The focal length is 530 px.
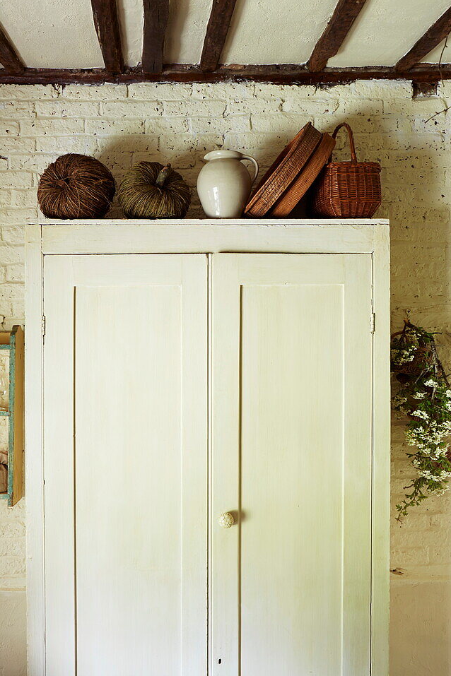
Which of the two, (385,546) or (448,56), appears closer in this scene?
(385,546)

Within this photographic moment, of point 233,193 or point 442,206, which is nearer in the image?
point 233,193

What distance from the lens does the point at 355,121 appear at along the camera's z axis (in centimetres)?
200

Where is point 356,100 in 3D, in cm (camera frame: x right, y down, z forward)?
(50, -90, 199)

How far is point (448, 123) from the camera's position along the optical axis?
2.00m

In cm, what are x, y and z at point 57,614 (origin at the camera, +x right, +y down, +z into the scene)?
(-50, 83, 158)

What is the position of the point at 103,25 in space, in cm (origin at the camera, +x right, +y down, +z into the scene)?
(-36, -94, 159)

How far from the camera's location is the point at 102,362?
5.23 ft

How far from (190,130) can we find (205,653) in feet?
5.83

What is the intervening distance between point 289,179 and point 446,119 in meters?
0.84

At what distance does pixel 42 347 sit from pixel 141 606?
831mm

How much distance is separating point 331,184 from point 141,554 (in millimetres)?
1269

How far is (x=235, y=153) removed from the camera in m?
1.67

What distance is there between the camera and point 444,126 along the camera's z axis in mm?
1997

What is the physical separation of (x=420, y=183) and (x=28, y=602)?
1.97 m

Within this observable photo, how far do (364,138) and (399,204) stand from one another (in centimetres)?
29

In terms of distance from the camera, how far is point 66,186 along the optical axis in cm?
167

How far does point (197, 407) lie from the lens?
1582mm

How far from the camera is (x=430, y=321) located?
6.53 ft

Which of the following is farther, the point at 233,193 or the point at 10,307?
the point at 10,307

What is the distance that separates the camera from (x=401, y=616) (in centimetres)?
197
